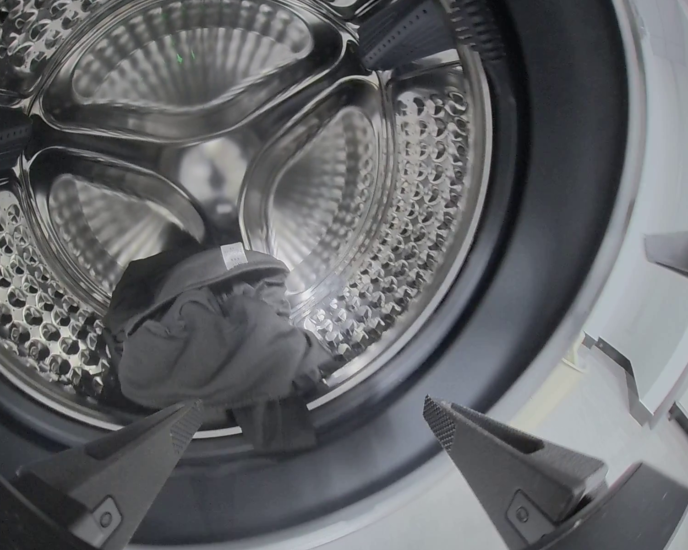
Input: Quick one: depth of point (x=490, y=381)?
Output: 4.5in
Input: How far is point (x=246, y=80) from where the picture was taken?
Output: 8.0in
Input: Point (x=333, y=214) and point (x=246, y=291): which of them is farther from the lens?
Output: point (x=333, y=214)
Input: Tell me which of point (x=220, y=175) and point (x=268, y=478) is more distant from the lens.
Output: point (x=220, y=175)
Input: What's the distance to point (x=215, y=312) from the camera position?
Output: 6.2in
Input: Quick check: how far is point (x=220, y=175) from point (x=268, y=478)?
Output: 11.1in
